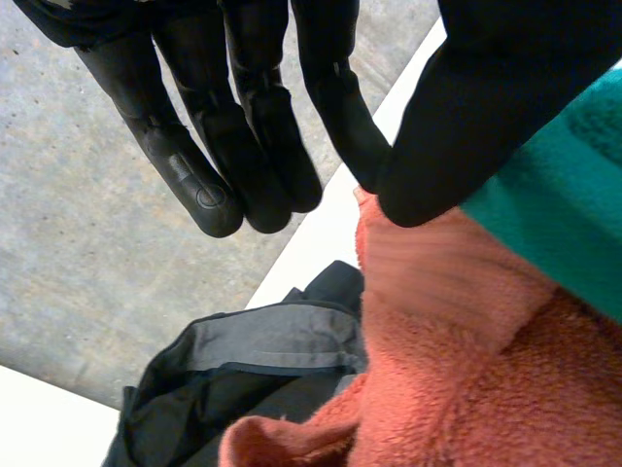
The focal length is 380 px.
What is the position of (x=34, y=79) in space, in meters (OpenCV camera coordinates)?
(-0.294, -0.167, 0.400)

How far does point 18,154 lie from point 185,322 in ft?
0.887

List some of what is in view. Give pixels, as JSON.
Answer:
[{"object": "dark garment", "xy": [263, 390]}, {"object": "orange cloth", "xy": [437, 341]}]

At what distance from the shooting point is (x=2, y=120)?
40.5 centimetres

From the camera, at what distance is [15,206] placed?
43.0 centimetres

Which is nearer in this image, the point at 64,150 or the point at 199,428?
the point at 199,428

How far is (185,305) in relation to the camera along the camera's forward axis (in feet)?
1.626

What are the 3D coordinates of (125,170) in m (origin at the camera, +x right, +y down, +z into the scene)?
(-0.216, -0.077, 0.440)

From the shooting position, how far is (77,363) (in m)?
0.491

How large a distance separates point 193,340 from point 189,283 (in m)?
0.214

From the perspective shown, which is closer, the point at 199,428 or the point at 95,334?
the point at 199,428

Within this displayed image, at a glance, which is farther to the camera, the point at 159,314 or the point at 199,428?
the point at 159,314

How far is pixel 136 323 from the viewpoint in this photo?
19.33 inches

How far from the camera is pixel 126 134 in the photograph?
0.430 m

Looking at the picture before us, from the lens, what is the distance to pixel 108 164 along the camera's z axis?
43.5 cm

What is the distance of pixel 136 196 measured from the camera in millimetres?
450

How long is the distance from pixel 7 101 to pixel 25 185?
0.089 meters

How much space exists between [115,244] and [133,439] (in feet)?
0.906
